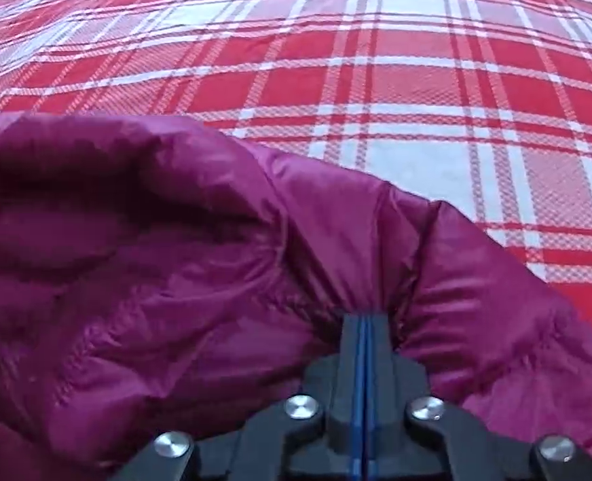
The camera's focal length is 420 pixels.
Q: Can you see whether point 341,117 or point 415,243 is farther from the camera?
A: point 341,117
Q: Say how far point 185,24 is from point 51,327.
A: around 9.2 inches
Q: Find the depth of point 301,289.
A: around 4.9 inches
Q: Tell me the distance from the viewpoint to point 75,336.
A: around 4.5 inches
